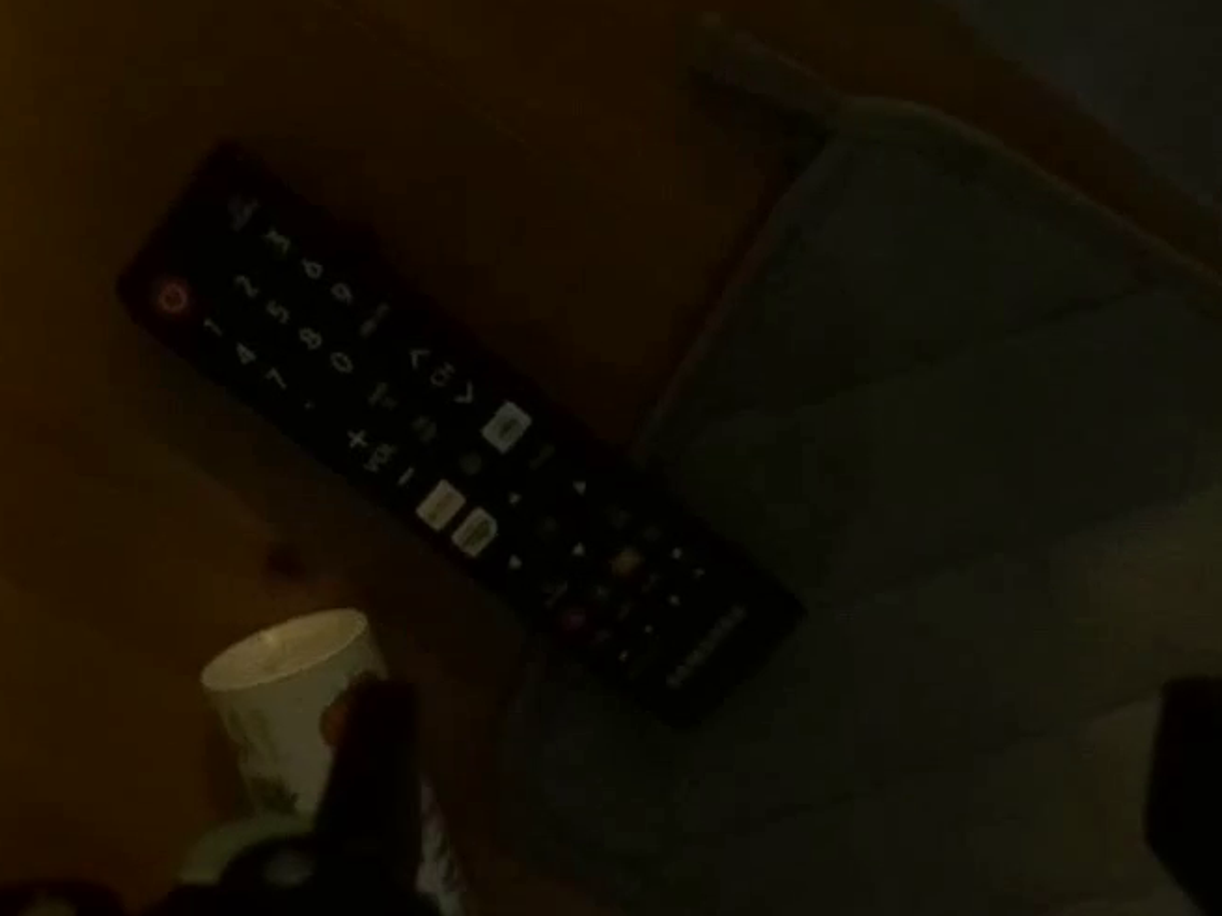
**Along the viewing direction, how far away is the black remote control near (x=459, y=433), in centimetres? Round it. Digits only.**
30

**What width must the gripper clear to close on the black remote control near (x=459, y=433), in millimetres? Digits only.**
42

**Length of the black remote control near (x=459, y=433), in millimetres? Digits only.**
173

